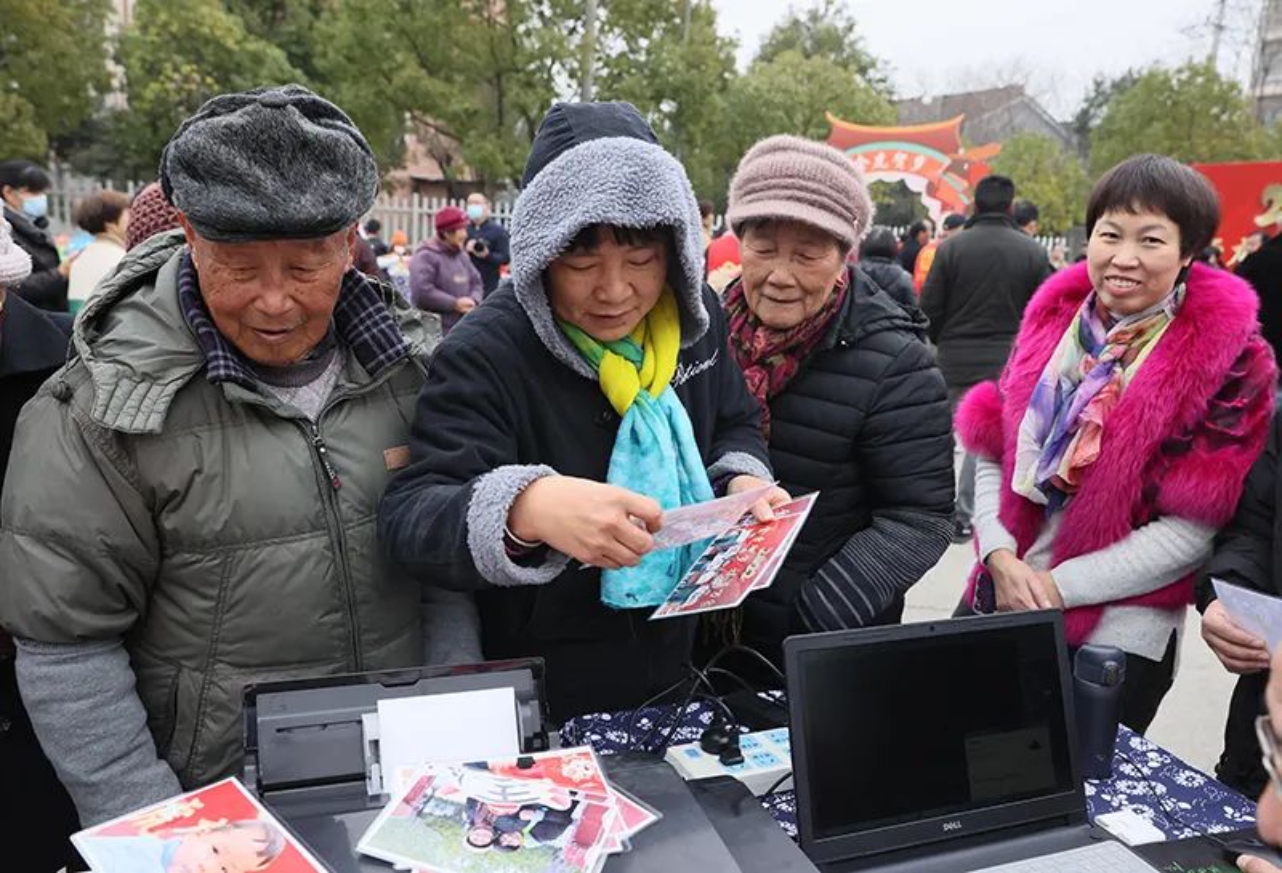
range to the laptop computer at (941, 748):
141 centimetres
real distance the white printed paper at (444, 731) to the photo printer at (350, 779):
10 centimetres
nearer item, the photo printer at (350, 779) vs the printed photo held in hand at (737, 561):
the photo printer
